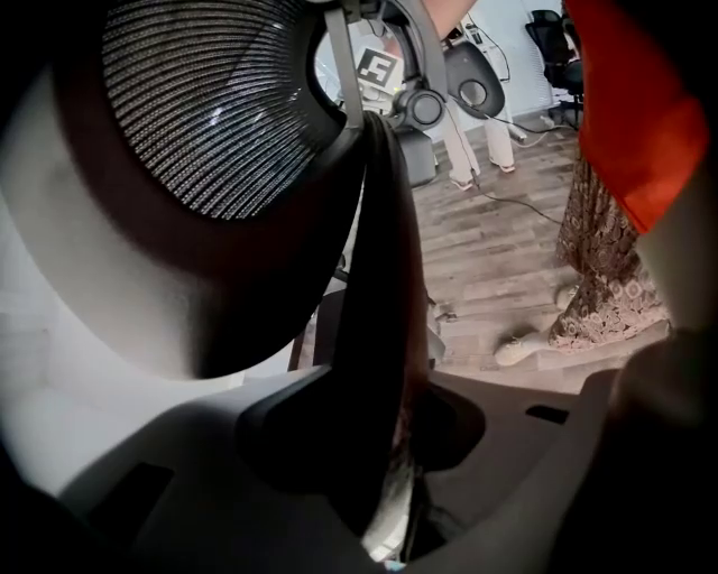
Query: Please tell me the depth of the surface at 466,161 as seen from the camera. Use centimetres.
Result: 92.1 centimetres
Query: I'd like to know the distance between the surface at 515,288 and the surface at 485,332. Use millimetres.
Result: 289 millimetres
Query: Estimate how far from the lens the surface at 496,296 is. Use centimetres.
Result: 77.0 centimetres
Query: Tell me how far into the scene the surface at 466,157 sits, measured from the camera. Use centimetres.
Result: 90.3 centimetres
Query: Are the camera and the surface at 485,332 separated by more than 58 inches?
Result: No
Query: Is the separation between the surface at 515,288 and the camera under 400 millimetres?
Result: No
